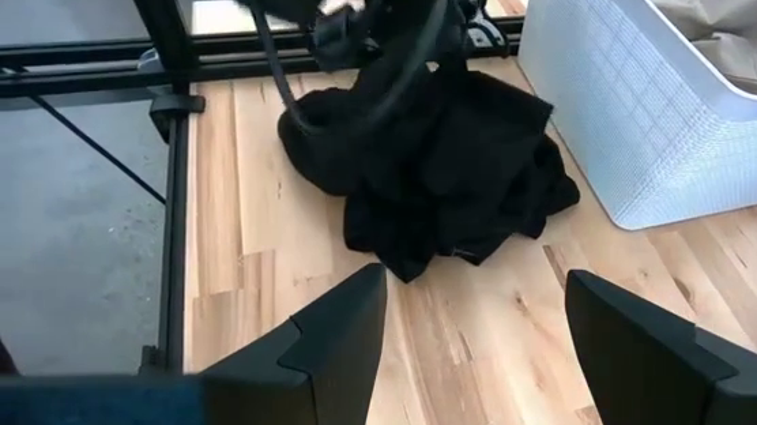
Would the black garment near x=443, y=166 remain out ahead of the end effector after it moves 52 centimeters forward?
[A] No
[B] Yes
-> [A]
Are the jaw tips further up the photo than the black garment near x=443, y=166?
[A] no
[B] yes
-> [A]
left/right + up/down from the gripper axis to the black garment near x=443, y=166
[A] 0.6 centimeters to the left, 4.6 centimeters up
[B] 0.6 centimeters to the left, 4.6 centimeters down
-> [B]
